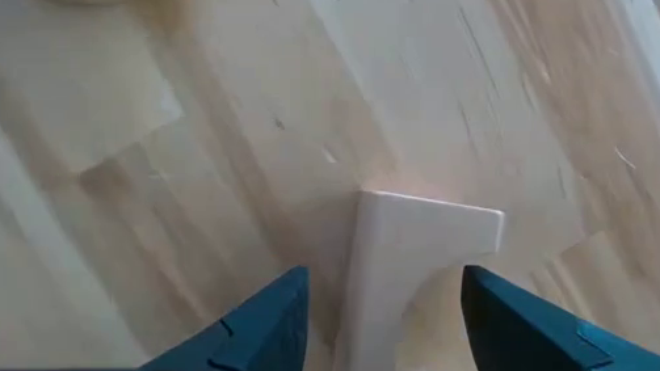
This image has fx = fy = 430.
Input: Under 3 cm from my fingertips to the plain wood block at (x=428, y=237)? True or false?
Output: true
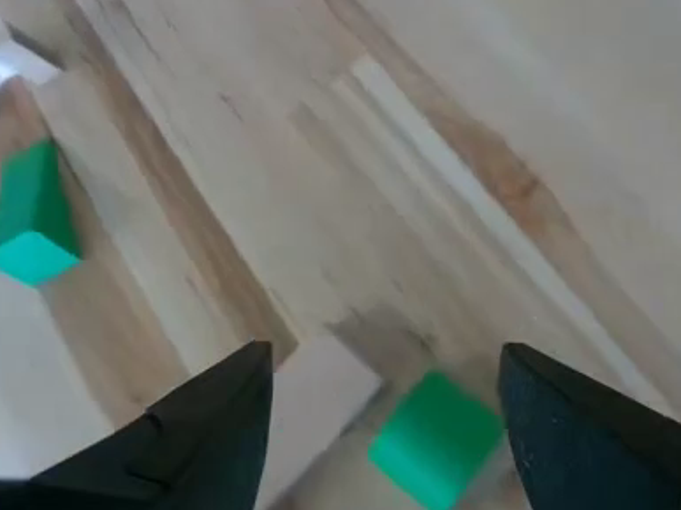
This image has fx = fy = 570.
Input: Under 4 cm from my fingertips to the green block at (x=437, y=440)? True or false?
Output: false
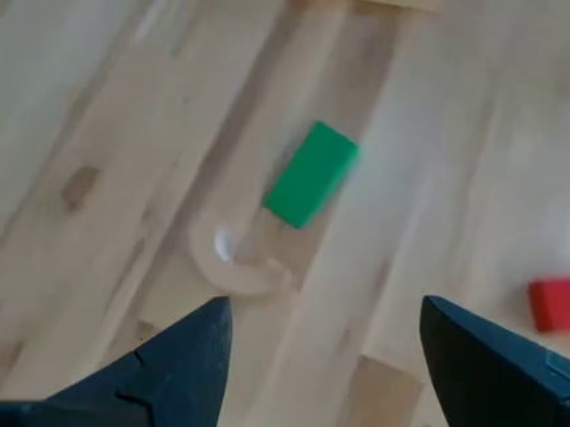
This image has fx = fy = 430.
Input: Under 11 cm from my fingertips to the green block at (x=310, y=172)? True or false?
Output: false
